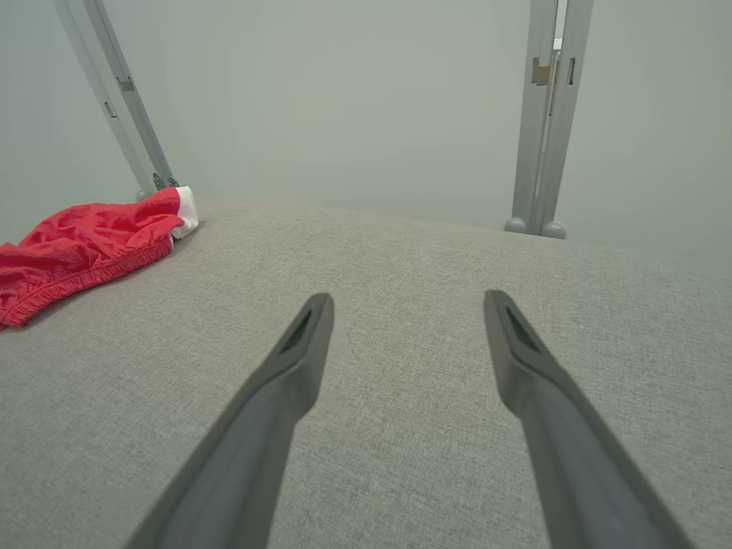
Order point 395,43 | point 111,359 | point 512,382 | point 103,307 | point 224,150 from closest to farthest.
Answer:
point 512,382
point 111,359
point 103,307
point 395,43
point 224,150

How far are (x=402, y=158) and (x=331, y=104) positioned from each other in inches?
7.07

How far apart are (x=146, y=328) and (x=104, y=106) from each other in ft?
2.788

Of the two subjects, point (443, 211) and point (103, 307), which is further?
point (443, 211)

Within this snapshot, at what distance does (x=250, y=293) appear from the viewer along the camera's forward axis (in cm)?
34.8

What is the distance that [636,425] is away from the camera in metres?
0.196

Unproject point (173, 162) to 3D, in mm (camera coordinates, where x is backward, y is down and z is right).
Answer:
(-1106, -322, -548)

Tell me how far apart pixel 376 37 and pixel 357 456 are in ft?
2.169

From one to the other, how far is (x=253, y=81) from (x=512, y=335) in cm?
88.7

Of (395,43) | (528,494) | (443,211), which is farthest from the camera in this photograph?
(443,211)

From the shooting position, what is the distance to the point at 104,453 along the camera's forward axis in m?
0.241

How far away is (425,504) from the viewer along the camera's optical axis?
18.4 cm

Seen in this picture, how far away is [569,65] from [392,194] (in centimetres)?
38.7

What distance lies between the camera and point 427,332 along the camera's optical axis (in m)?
0.274

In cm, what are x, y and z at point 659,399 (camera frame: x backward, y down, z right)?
(-20.6, 7.3, 17.2)

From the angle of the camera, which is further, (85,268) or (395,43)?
(395,43)

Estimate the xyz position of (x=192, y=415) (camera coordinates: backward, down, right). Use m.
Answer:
(-0.251, 0.092, -0.112)

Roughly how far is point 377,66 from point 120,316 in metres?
0.565

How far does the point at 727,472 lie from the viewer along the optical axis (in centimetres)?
16.9

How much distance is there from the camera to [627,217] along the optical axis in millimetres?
580

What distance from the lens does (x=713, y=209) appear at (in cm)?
51.0

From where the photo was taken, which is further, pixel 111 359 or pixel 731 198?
pixel 731 198

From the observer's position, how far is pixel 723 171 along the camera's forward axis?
0.481m
